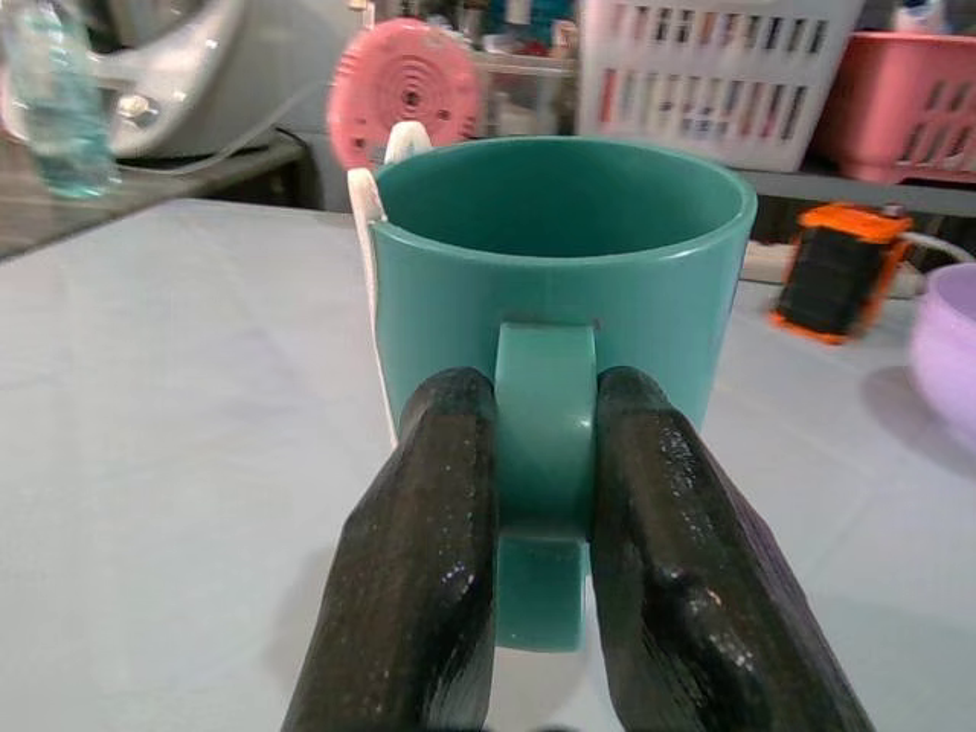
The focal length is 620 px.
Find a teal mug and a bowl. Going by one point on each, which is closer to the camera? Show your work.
Teal mug: pixel (543, 263), depth ~ 9.3 cm
Bowl: pixel (943, 339), depth ~ 31.9 cm
Compare the depths: 9.3 < 31.9
Closer: teal mug
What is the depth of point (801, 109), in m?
0.544
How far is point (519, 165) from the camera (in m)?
0.165
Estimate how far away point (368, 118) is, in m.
0.553
